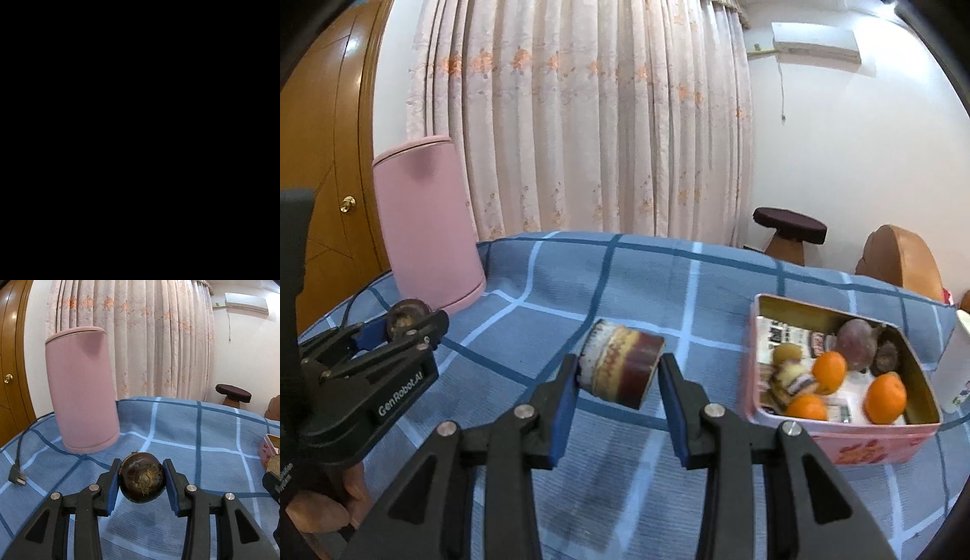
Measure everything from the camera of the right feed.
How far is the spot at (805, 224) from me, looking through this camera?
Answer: 150 cm.
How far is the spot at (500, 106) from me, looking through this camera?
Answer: 73 cm.
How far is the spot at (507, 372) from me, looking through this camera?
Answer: 21 cm.
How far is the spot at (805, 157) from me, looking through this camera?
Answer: 164 cm.
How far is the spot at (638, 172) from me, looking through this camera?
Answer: 122 cm.
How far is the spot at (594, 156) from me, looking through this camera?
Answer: 106 cm.
